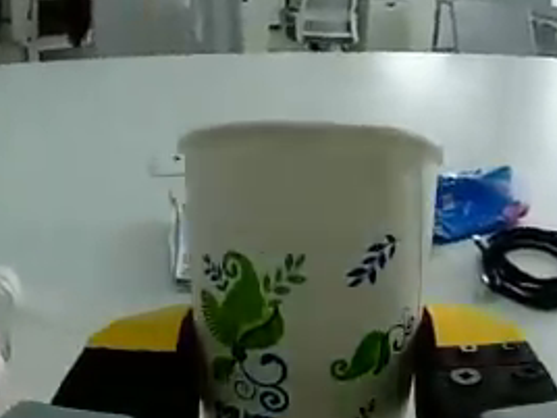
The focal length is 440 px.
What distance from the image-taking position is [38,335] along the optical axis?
272mm

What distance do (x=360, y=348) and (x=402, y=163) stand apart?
3.8 centimetres

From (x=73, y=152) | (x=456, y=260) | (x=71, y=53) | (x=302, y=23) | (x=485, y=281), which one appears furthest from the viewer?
(x=302, y=23)

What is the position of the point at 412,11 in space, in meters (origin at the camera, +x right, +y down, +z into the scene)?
(1.197, -1.727, 3.490)

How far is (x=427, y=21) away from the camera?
11.526 ft

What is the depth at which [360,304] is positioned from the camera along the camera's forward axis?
0.083m

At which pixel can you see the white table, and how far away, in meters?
(65,163), 0.497 meters

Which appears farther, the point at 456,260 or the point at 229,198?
the point at 456,260

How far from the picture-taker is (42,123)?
1.957 feet

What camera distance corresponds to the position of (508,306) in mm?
310

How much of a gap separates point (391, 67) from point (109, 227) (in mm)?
797

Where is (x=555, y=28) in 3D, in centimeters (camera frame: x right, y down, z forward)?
(149.6, -90.5, 186.5)

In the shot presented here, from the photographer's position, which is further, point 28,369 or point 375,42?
point 375,42

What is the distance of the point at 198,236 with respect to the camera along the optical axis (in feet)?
0.304

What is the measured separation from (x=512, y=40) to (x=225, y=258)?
168.7 cm

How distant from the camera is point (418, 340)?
0.098 meters

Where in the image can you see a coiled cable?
[535, 263]

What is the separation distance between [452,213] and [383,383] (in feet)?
1.171

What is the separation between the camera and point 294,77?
2.798ft

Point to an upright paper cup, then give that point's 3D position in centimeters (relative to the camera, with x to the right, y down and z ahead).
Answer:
(308, 298), at (0.5, 1.7, 8.2)
